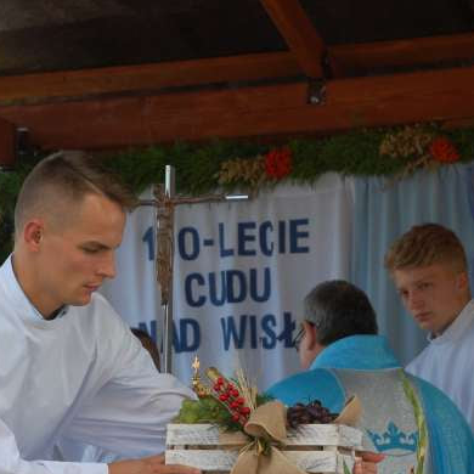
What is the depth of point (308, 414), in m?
3.391
